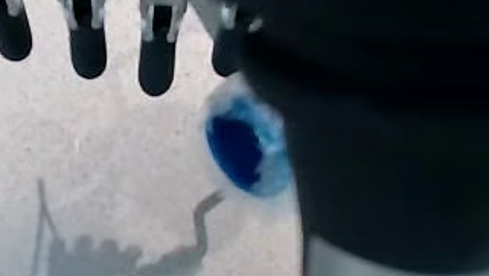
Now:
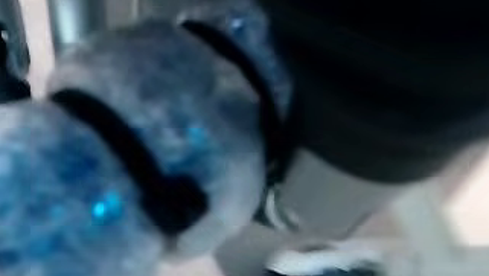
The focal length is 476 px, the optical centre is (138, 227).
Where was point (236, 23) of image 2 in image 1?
moved
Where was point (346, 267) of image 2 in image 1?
out of view
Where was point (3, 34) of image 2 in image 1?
on the gripper
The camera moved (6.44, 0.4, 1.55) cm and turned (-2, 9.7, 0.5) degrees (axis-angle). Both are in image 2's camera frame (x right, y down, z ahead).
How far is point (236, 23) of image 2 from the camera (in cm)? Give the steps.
Same point in image 1: it moved, so can't triangulate
Estimated depth: about 10.1 cm
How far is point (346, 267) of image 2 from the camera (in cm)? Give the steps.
Same point in image 1: out of view, so can't triangulate
Estimated depth: about 47.4 cm
